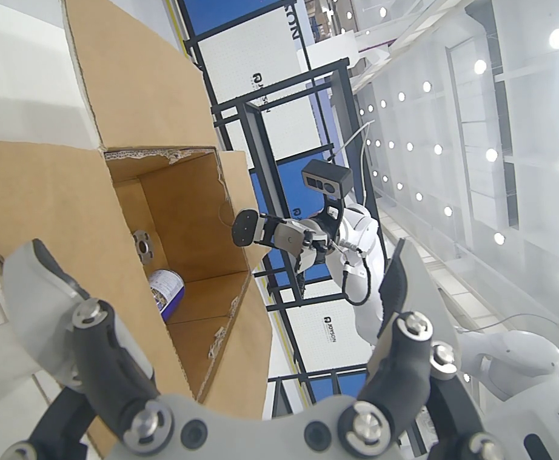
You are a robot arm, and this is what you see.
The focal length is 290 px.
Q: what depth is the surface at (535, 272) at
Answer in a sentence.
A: The image puts the surface at (535, 272) at a depth of 4.82 metres.
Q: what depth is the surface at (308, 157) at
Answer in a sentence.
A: The image puts the surface at (308, 157) at a depth of 3.15 metres.
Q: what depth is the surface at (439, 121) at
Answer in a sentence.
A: The image puts the surface at (439, 121) at a depth of 5.58 metres.
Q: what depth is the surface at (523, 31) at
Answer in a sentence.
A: The image puts the surface at (523, 31) at a depth of 3.65 metres.
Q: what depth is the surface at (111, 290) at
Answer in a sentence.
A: The image puts the surface at (111, 290) at a depth of 0.18 metres.
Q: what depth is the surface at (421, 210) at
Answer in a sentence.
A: The image puts the surface at (421, 210) at a depth of 6.87 metres.
